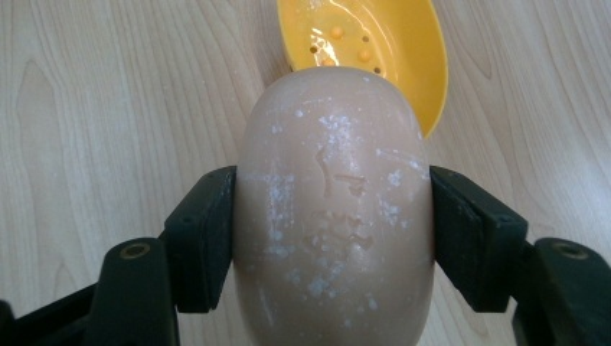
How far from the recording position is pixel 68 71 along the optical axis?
0.636 feet

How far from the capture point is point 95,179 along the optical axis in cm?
18.4

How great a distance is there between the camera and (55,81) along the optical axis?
192 millimetres

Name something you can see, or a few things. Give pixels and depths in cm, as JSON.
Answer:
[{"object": "yellow soap dish", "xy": [375, 49], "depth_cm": 18.4}]

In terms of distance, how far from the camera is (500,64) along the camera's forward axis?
0.693 feet

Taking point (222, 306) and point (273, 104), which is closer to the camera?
point (273, 104)

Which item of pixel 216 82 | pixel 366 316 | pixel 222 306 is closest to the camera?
pixel 366 316

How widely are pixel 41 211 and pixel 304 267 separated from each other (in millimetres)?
189

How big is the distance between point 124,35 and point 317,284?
8.29 inches

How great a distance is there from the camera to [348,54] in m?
0.188

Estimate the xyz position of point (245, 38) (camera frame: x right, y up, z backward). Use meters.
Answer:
(-0.039, 0.088, -0.204)

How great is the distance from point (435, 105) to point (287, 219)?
10.9 centimetres

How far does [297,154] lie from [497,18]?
225 millimetres

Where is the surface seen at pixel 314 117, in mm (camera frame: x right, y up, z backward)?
(2, 13, -74)

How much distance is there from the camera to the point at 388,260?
6.8 cm

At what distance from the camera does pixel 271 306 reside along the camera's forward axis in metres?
0.068

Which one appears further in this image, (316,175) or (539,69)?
(539,69)

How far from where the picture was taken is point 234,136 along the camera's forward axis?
19.3cm
